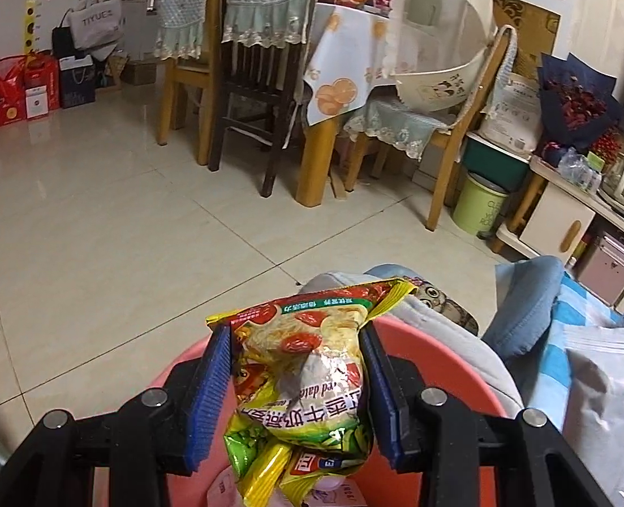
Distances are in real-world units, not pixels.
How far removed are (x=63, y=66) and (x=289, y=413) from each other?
9.468 feet

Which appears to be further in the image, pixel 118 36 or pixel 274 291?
pixel 118 36

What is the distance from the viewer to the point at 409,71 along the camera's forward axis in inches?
42.51

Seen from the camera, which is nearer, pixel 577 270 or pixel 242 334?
pixel 242 334

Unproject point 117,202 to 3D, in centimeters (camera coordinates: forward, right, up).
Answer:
(116.6, -73.7, 19.2)

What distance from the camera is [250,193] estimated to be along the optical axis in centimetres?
138.4

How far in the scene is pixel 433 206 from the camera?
4.554 ft

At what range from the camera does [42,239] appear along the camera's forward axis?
901mm

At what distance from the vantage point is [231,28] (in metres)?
1.029

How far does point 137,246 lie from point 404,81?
1022mm

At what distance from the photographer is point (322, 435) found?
8.4 centimetres

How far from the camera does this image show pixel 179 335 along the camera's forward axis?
2.548ft

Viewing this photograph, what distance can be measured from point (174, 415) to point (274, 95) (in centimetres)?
126.1

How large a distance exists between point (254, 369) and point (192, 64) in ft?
5.319

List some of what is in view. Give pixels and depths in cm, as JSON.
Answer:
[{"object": "crinkled yellow-green snack wrapper", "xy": [300, 372], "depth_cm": 9.3}, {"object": "red bin", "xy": [459, 383], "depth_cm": 19.7}]

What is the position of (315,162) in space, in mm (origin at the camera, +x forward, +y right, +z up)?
(1274, 14, 342)

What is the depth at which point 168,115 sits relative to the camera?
1585 mm

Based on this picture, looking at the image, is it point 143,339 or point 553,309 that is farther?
point 143,339
